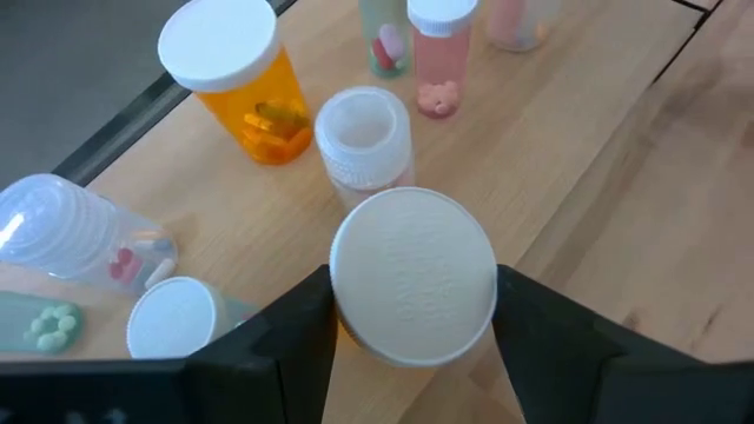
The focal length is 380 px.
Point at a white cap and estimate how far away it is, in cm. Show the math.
Position in the image: (411, 277)
Opposite edges: (413, 186), (413, 366)
Size in the image = 366 − 186 = 180 px
Physical size ≈ 4.6 cm
Distance = focal length × physical size / size in the image = 380 × 4.6 / 180 = 9.7 cm
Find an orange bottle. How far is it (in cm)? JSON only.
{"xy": [236, 77], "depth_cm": 13.4}
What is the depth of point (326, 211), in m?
0.182
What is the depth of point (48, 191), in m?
0.129
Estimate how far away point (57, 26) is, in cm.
155.9
